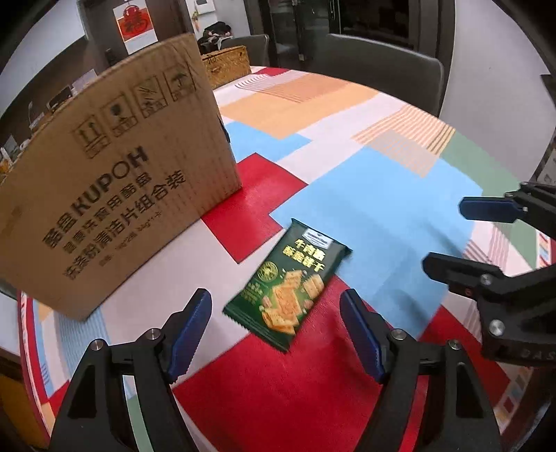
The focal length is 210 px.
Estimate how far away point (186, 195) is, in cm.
15.9
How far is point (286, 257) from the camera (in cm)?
14.6
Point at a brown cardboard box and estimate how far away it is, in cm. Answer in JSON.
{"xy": [134, 159], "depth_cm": 10.9}
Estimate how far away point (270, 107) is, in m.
0.30
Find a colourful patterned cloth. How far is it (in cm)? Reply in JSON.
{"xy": [338, 156], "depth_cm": 21.3}
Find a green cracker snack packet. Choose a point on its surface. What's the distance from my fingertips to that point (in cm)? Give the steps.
Where the fingertips would meet: at (275, 292), depth ≈ 13.1 cm
Green cracker snack packet: at (284, 288), depth ≈ 13.5 cm
Ahead = object depth − fingertip depth = 13.5 − 13.1 = 0.4 cm
Right of the fingertips ≈ 0.6 cm
Down from the fingertips ≈ -0.2 cm
Total distance = √(ahead² + right² + down²) = √(0.4² + 0.6² + (-0.2)²) = 0.7 cm
